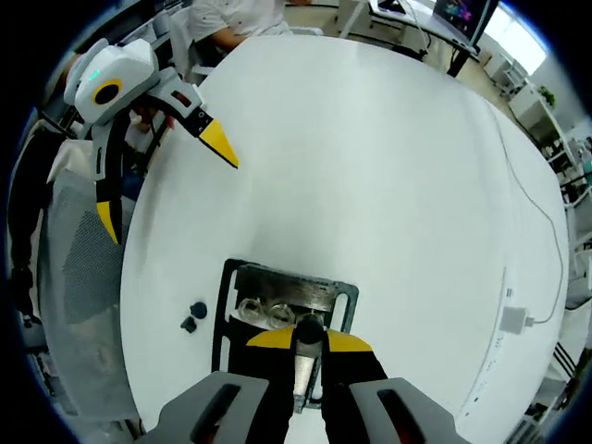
Which of these is closer to the viewer: the spot at pixel (178, 328) or the spot at pixel (423, 151)? -> the spot at pixel (178, 328)
How much greater is the camera distance to the spot at pixel (388, 192) than to the spot at pixel (313, 364)? -> around 5.2 centimetres
Please verify whether the lens is less than 9.2 centimetres from the spot at pixel (407, 273). Answer yes or no. -> no
what is distance of the spot at pixel (261, 223) to the camera -> around 19.8 centimetres
What's the z-distance of the spot at pixel (356, 240) from the camera? -> around 19.3 centimetres
What distance is there between the spot at pixel (178, 328) and the spot at pixel (313, 364)? -> around 16.1 centimetres
Estimate the real-world distance between the spot at pixel (407, 273) and the spot at pixel (423, 151). -> around 16.4 centimetres
